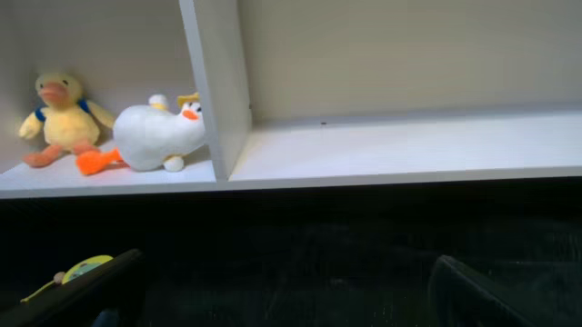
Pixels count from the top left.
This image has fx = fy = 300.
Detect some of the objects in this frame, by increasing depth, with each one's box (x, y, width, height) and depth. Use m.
white plush duck: [77, 94, 129, 80]; 0.326 m
yellow green toy: [21, 255, 92, 47]; 0.331 m
yellow plush duck: [19, 74, 96, 93]; 0.405 m

